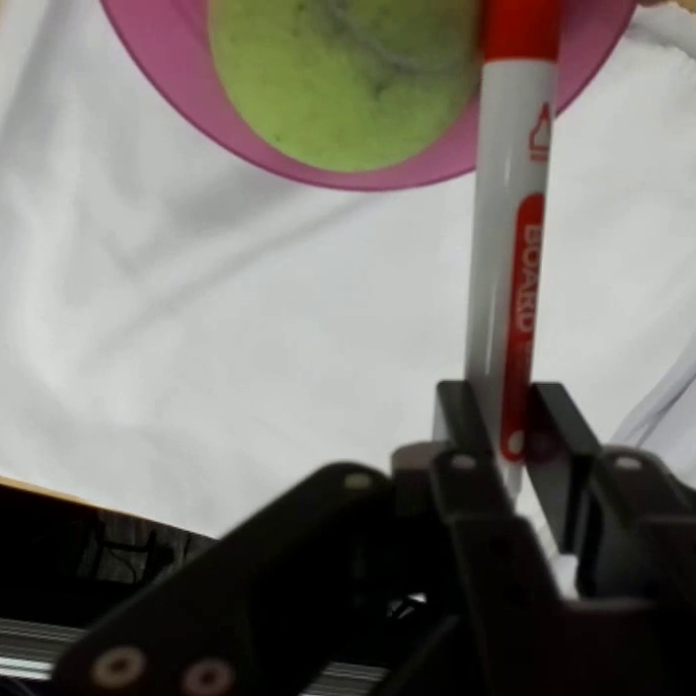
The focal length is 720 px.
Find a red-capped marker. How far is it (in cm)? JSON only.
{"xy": [510, 198], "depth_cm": 15.1}
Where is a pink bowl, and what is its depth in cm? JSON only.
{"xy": [167, 50], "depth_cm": 16.9}
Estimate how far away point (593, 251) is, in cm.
25.8
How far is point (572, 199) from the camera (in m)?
0.244
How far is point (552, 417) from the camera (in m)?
0.152
